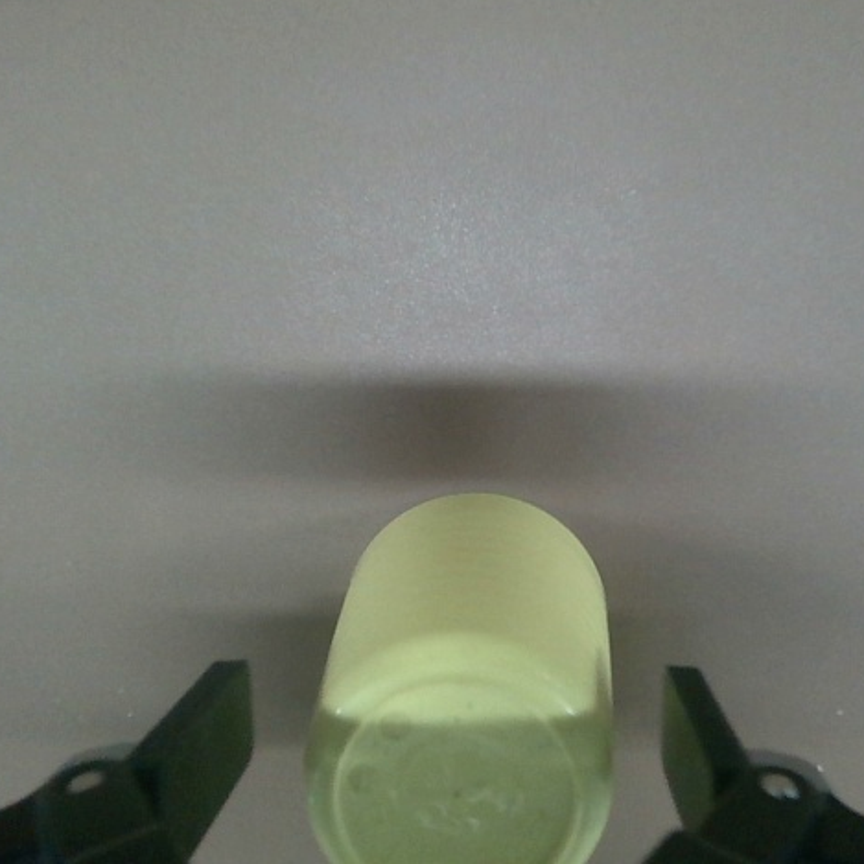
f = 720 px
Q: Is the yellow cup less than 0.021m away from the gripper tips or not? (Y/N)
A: N
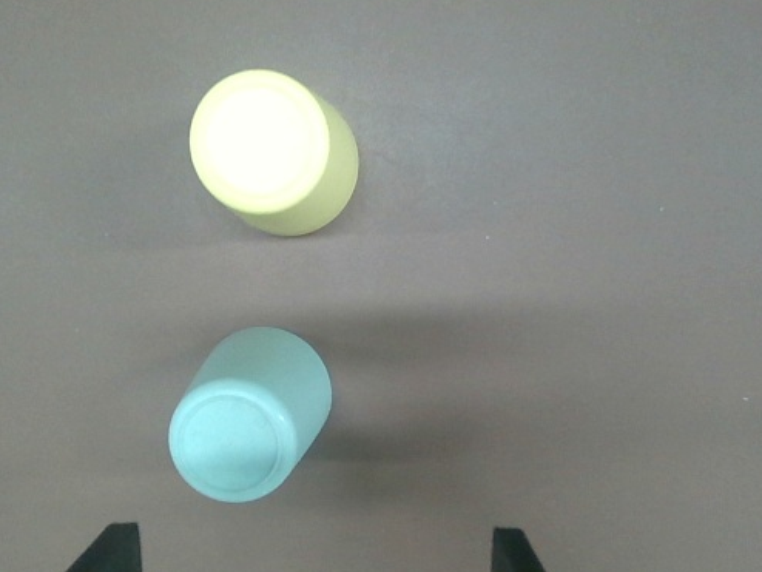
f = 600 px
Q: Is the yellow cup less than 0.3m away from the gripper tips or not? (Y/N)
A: Y
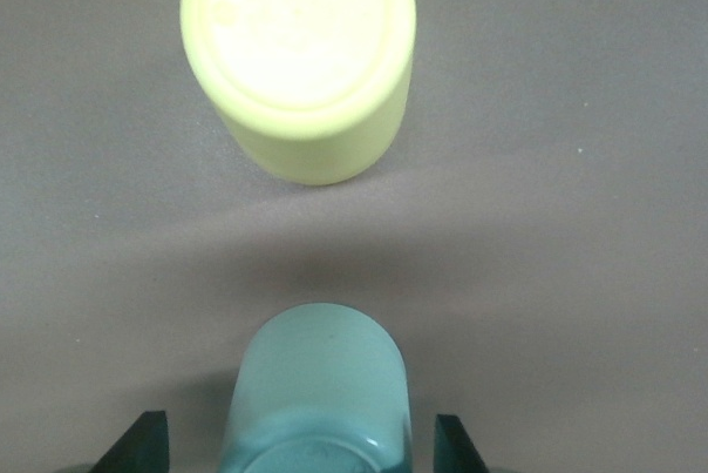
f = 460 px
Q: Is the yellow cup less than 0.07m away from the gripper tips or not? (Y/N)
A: N
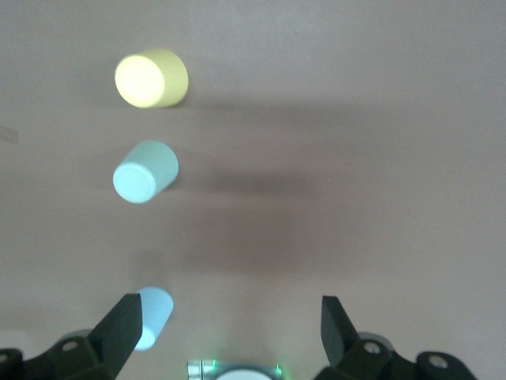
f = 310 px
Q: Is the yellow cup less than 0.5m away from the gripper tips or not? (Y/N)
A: Y
